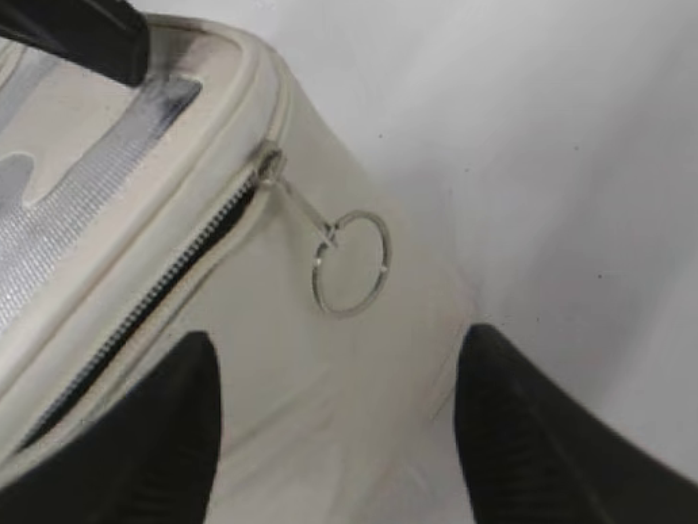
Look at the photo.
> Depth estimate for the spot at <177, 496>, please. Measure in centimetres.
9.6 centimetres.
> Work out how far the spot at <614, 202> is from the camera's viewpoint. Measure in centimetres.
It's roughly 27.7 centimetres from the lens.
> What's the range from the camera to the spot at <585, 470> in centimetres?
Its depth is about 7.6 centimetres.
> Which has the larger distance to the camera, the spot at <694, 213> or the spot at <41, 498>?
Probably the spot at <694, 213>.
> The spot at <483, 377> vs the spot at <663, 115>, which is nearer the lens?
It's the spot at <483, 377>.
> Compute the norm of the vector from the spot at <585, 470> to the spot at <694, 213>. Measure in centimetres.
The distance is about 21.6 centimetres.
